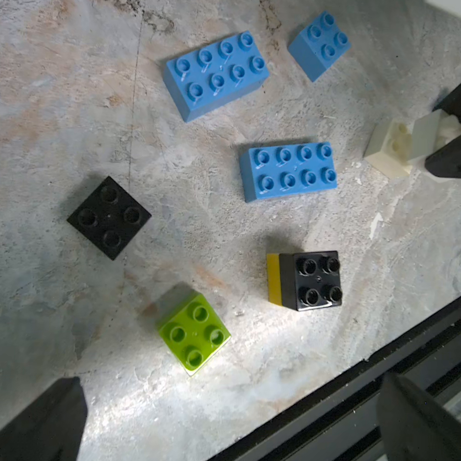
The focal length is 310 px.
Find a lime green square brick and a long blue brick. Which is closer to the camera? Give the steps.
Lime green square brick: pixel (194, 333), depth: about 17.8 cm
Long blue brick: pixel (286, 169), depth: about 21.0 cm
Comparison: 17.8 < 21.0
Closer to the camera: lime green square brick
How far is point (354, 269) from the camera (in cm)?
24.0
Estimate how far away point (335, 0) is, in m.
0.263
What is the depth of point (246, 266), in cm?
21.3
